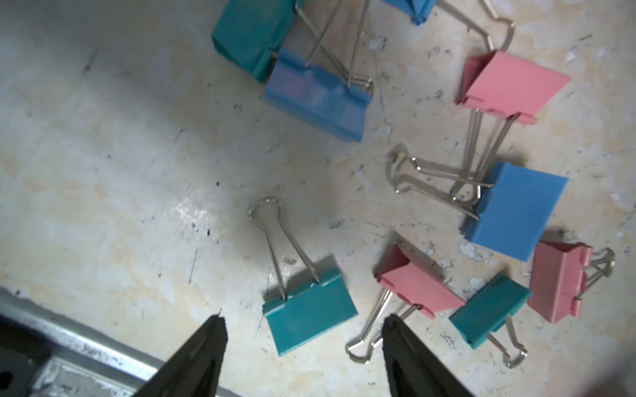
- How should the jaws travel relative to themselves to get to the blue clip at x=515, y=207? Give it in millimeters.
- Right by 127 millimetres / up by 23 millimetres / forward by 57 millimetres.
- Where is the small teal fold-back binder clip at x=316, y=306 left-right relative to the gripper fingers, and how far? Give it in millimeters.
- Right by 5 millimetres.
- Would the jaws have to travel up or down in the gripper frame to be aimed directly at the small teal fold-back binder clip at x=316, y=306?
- Down.
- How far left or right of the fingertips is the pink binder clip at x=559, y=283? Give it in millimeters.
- Right by 174 millimetres.
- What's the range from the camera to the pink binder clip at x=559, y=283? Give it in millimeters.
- 153 millimetres.
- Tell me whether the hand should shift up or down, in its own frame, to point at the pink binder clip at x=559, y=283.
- Down.
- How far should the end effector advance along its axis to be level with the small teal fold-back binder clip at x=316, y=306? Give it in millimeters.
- 27 millimetres.
